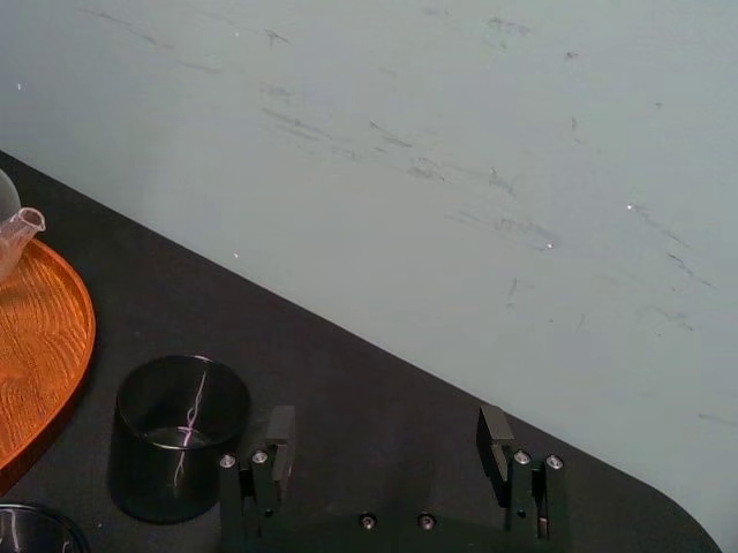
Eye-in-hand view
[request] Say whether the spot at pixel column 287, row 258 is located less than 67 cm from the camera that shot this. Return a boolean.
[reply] true
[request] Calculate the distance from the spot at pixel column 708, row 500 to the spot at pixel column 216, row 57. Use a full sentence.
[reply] The actual distance between the spot at pixel column 708, row 500 and the spot at pixel column 216, row 57 is close to 589 mm.
